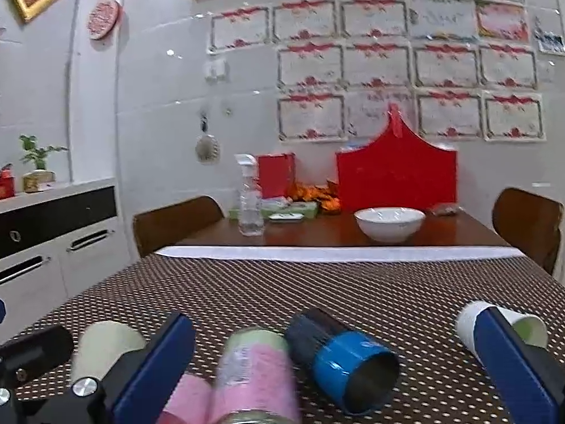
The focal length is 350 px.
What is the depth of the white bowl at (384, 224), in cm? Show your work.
Real span ≈ 14.8 cm
Opposite edges: (358, 225), (421, 225)
Span in the image = 421 − 358 = 63 px
Distance = focal length × real span / span in the image = 350 × 14.8 / 63 = 82.2 cm
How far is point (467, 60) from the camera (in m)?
1.242
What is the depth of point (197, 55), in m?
1.349
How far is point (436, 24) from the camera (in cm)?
122.6
